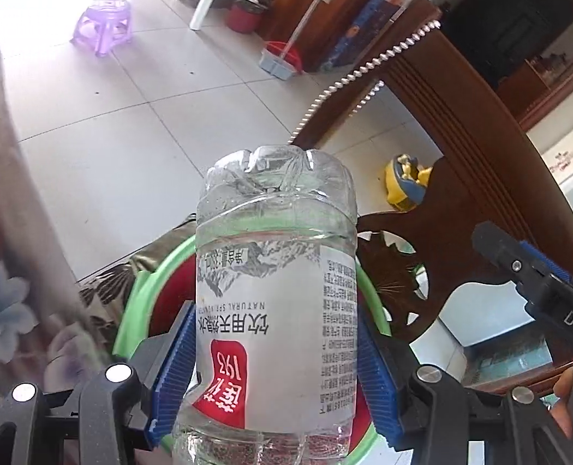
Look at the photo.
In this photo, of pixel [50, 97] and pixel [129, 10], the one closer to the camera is pixel [50, 97].
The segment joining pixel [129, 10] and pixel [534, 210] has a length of 68.8 inches.
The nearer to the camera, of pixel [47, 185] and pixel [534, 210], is pixel [534, 210].
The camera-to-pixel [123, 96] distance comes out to 48.1 inches.
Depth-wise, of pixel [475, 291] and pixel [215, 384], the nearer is pixel [215, 384].
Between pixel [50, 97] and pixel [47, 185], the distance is 17.7 inches.
